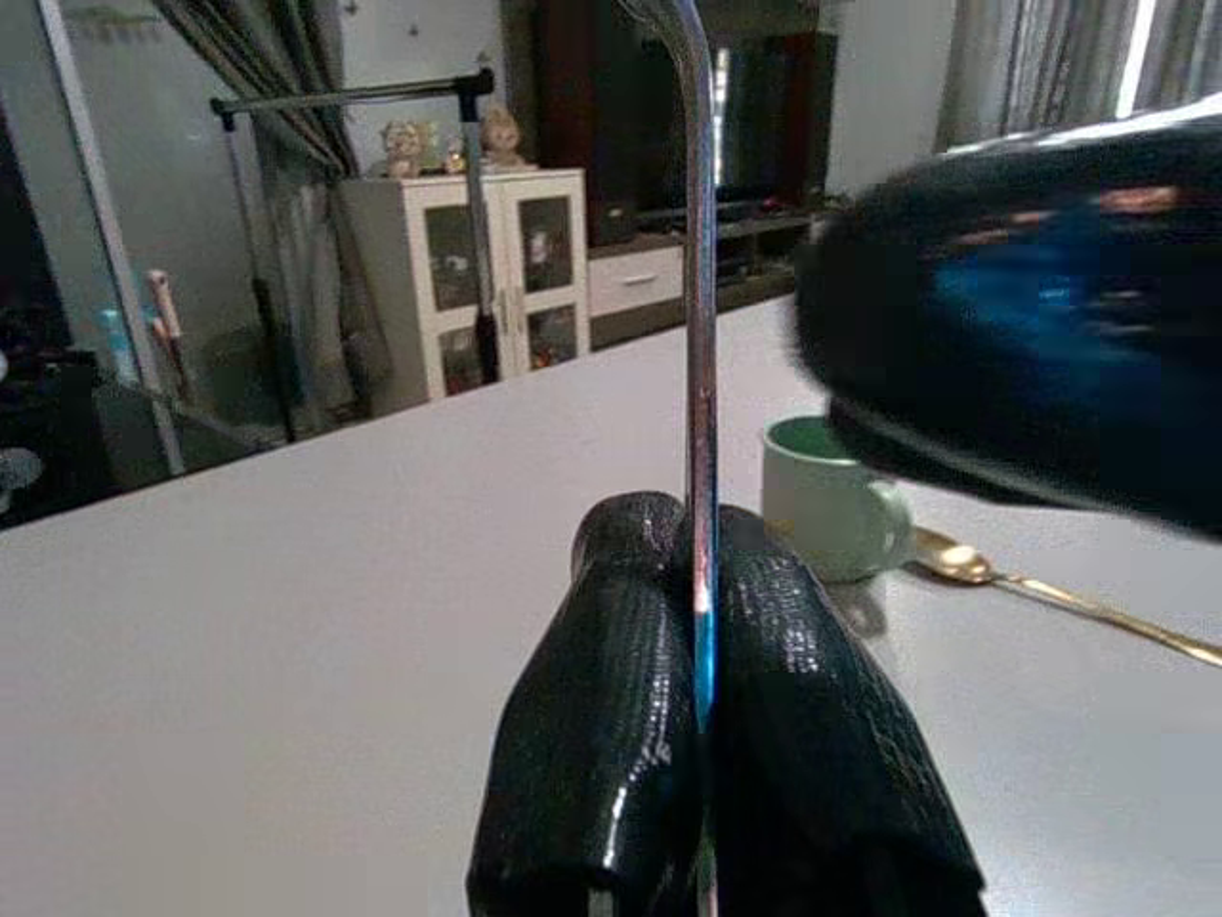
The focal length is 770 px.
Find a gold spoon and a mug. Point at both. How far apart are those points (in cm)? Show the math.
Gold spoon: pixel (951, 562), depth ≈ 45.4 cm
Mug: pixel (846, 520), depth ≈ 43.4 cm
Offset in the image plane ≈ 7.4 cm
Depth offset = 45.4 - 43.4 = 2.0 cm
Distance = √(offset in the image plane² + depth offset²) = √(7.4² + 2.0²) = 7.7 cm
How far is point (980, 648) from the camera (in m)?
0.394
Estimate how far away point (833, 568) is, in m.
0.449
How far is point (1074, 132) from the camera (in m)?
0.077
